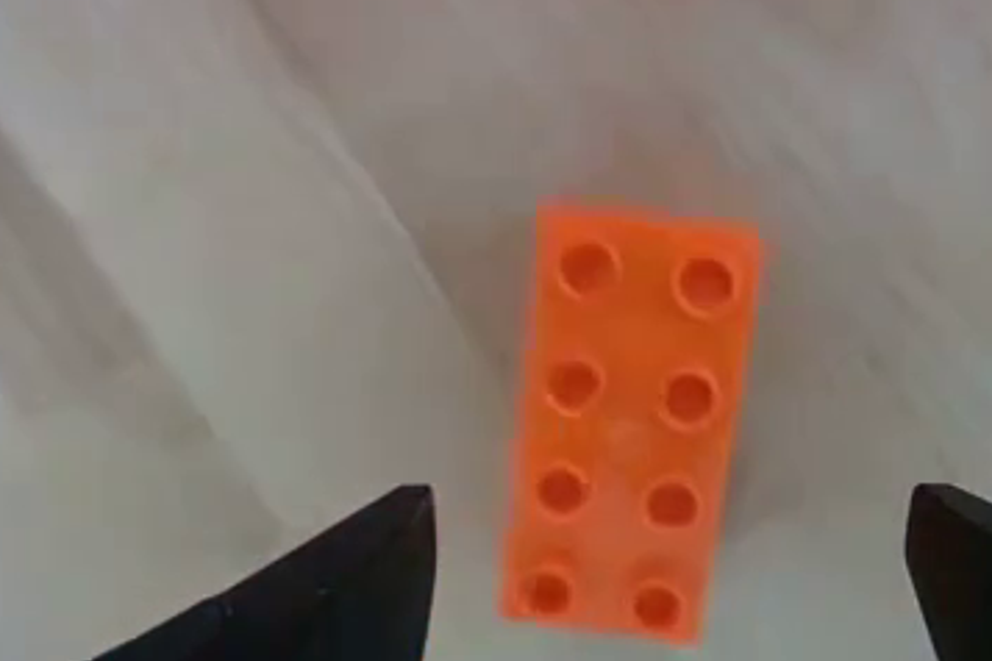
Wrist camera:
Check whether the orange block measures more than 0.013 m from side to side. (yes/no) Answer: yes
